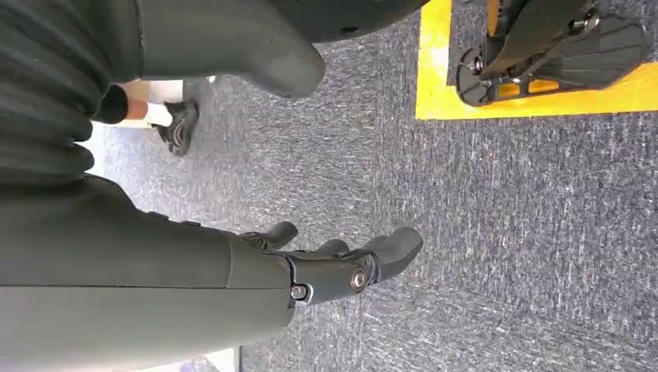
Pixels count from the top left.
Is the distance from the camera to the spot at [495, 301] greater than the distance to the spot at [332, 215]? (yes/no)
No
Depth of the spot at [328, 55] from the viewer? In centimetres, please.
90.8 centimeters
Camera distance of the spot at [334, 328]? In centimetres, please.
94.5 centimeters
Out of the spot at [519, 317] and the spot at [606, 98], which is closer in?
The spot at [606, 98]
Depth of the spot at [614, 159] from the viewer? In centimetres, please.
50.0 centimeters
